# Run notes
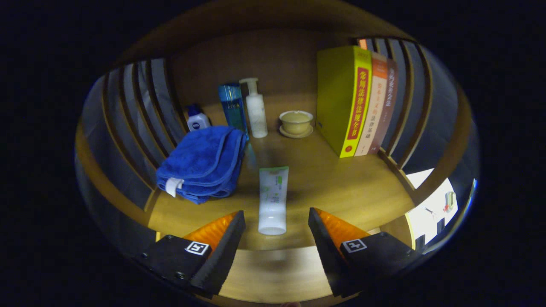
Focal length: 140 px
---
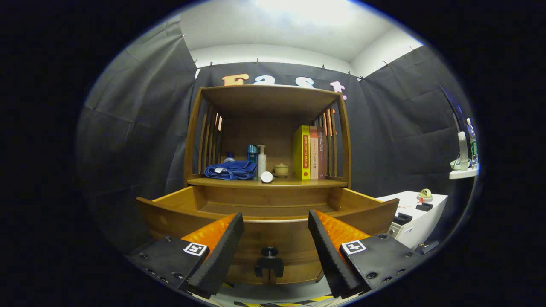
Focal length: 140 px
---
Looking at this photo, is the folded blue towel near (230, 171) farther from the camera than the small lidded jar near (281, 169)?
No.
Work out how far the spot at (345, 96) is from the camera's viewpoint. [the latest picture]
The camera is 1215 mm from the spot at (345, 96).
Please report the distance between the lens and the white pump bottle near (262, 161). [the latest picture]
It's roughly 730 mm from the lens.
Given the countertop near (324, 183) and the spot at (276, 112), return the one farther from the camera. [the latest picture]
I think the spot at (276, 112).
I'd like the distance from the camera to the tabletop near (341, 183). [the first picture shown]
Depth: 231 mm.
